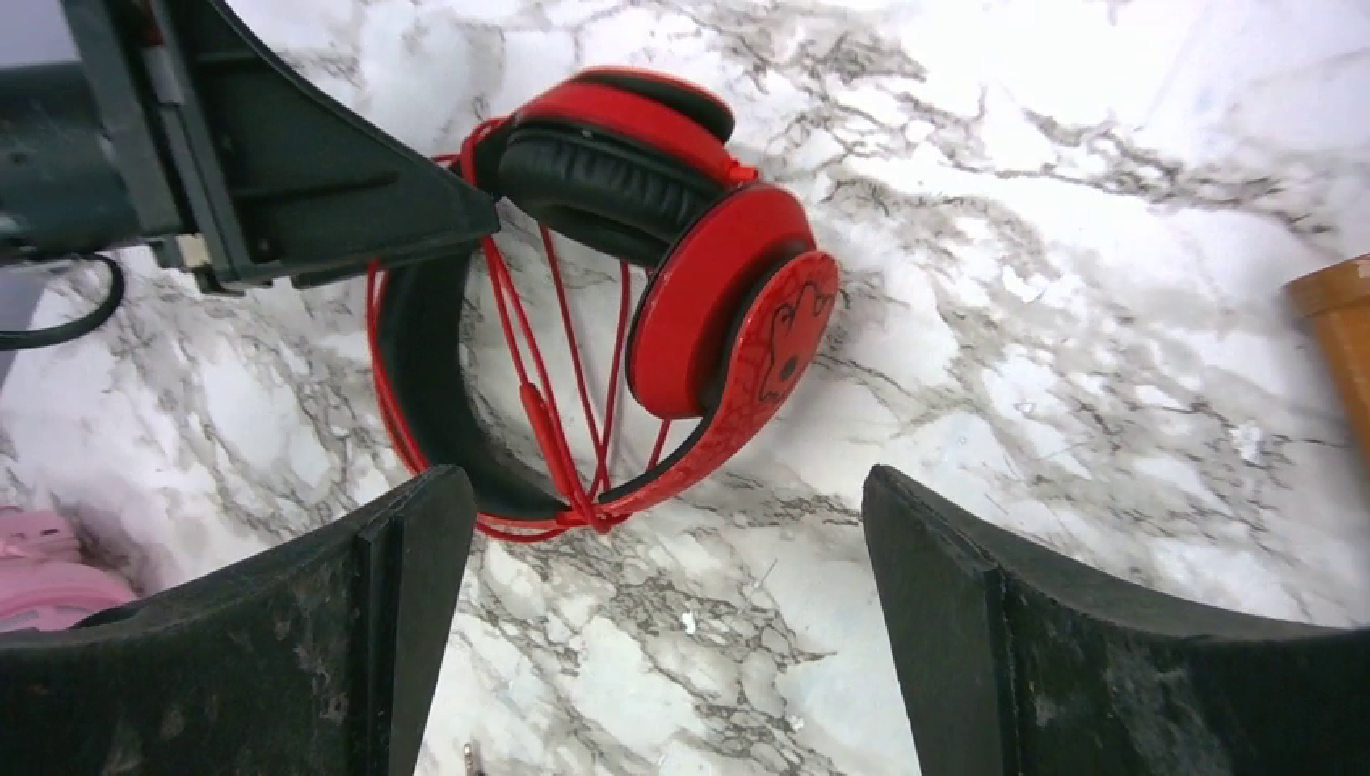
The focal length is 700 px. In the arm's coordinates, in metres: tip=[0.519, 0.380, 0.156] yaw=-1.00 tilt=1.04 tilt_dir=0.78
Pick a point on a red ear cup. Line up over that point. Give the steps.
Red ear cup: at (748, 233)
Going straight down, the gripper lands at: (790, 483)
Error right in the image ≈ 0.005 m, after correcting for the viewing angle (in raw pixels, the point is left of the landing spot)
Error up in the image ≈ 0.073 m
Image right, in the arm's axes = (cos(yaw), sin(yaw)) = (cos(-1.00), sin(-1.00)) = (0.540, -0.841)
Image up, in the arm's axes = (-sin(yaw), cos(yaw)) = (0.841, 0.540)
Move = error right × image right + error up × image up = 0.005 × (0.540, -0.841) + 0.073 × (0.841, 0.540) = (0.064, 0.035) m
Target = tip + move = (0.519, 0.380) + (0.064, 0.035) = (0.583, 0.415) m
Length of the move = √(0.064² + 0.035²) = 0.073 m
Lined up before moving (within 0.02 m)? 0.073 ≥ 0.02, so no
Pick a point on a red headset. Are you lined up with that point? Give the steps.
Red headset: at (606, 157)
Going straight down, the gripper lands at: (790, 483)
Error right in the image ≈ -0.039 m
Error up in the image ≈ 0.101 m
Image right, in the arm's axes = (cos(yaw), sin(yaw)) = (cos(-1.00), sin(-1.00)) = (0.540, -0.841)
Image up, in the arm's axes = (-sin(yaw), cos(yaw)) = (0.841, 0.540)
Move = error right × image right + error up × image up = -0.039 × (0.540, -0.841) + 0.101 × (0.841, 0.540) = (0.064, 0.087) m
Target = tip + move = (0.519, 0.380) + (0.064, 0.087) = (0.583, 0.467) m
Length of the move = √(0.064² + 0.087²) = 0.108 m
Lined up (within 0.02 m)? 0.108 ≥ 0.02, so no
